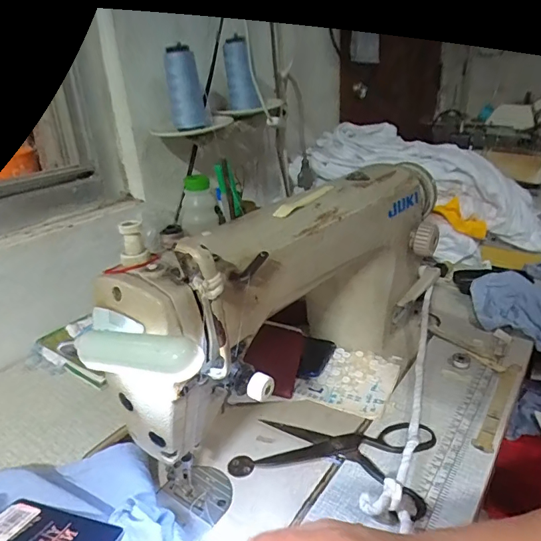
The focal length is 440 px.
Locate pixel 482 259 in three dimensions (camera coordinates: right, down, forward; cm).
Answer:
(39.7, -2.1, 82.6)

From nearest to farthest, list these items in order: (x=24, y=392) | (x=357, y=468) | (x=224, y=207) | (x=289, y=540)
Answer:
(x=289, y=540) → (x=357, y=468) → (x=24, y=392) → (x=224, y=207)

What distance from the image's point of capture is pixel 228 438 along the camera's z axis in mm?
443

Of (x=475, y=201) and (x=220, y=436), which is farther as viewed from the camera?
(x=475, y=201)

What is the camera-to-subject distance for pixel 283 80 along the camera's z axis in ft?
2.592

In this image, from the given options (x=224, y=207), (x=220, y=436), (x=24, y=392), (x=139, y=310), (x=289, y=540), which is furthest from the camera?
(x=224, y=207)

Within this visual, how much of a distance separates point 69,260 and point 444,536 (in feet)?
1.804

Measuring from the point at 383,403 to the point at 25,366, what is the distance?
454 millimetres

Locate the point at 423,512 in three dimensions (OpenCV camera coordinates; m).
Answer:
(0.125, 0.197, 0.360)

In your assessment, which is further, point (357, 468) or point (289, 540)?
point (357, 468)

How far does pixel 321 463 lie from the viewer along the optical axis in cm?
40.8

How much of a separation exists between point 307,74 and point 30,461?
1002mm

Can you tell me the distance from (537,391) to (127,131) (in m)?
0.705

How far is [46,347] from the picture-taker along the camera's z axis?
58.4cm

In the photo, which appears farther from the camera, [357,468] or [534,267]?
[534,267]

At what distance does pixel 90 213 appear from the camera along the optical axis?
2.148 ft

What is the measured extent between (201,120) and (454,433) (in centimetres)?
53.0

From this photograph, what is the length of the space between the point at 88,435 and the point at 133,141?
42.2 centimetres

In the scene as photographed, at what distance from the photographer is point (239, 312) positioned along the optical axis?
316mm

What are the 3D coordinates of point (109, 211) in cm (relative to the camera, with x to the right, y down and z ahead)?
(-24.2, -9.0, 66.5)

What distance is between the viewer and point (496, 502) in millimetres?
639

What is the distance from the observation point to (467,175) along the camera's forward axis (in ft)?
2.610

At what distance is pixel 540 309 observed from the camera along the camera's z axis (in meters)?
0.612
